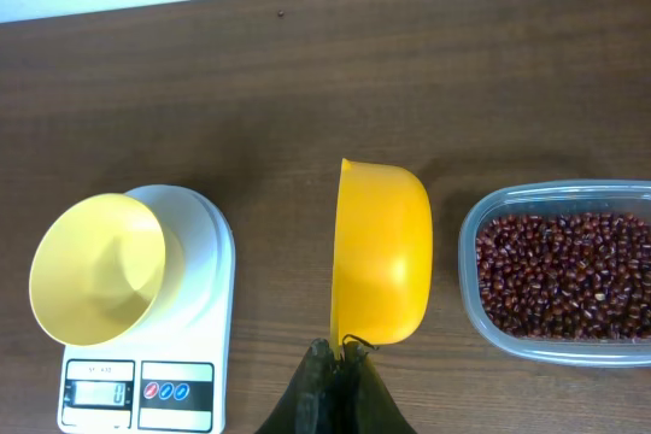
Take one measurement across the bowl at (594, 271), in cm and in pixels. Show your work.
True size ≈ 12.1 cm
Opposite edges: (594, 181), (594, 365)
Apparent size = 365 - 181 = 184 px
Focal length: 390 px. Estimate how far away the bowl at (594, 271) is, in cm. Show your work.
Distance from the camera = focal length · true size / apparent size = 390 · 12.1 / 184 = 25.6 cm
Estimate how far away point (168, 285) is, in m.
0.302
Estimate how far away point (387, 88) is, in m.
0.406
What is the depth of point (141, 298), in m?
0.335
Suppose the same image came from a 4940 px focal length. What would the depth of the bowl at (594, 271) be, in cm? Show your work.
Distance from the camera = focal length · true size / apparent size = 4940 · 12.1 / 184 = 324.9 cm
